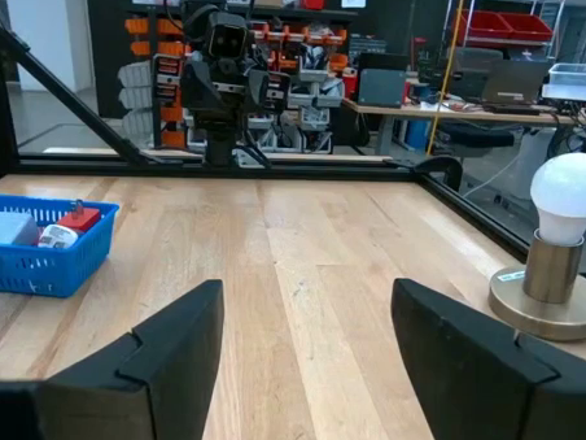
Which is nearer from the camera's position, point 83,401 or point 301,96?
point 83,401

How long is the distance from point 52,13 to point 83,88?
0.811 m

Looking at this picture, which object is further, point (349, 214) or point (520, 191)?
point (520, 191)

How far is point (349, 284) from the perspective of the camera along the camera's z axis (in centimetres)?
43.7

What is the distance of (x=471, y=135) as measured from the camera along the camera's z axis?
2947 millimetres

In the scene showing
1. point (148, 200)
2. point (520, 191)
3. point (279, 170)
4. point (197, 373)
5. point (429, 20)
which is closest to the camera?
point (197, 373)

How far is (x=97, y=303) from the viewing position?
14.51 inches

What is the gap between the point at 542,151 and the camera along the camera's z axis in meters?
2.882

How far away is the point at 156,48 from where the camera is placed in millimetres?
2447

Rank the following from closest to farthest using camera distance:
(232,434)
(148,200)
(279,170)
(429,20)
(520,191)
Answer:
(232,434) < (148,200) < (279,170) < (520,191) < (429,20)

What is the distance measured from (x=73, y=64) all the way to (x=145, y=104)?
8.887 feet

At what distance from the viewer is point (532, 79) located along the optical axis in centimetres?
264.4

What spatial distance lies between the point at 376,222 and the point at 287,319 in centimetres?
26.8

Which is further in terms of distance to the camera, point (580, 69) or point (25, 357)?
point (580, 69)

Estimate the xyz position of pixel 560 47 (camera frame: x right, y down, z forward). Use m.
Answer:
(3.033, -1.961, 4.925)

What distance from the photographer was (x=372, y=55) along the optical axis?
7.192ft

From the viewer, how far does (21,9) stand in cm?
427.2

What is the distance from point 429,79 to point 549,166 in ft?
9.386

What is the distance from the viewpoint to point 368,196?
0.697m

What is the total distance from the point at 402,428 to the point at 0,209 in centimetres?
44.6

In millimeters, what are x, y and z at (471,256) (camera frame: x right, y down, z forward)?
(216, 44, 522)

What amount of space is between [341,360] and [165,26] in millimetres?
2545

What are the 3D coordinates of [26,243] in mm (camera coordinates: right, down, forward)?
(-253, 22, 379)
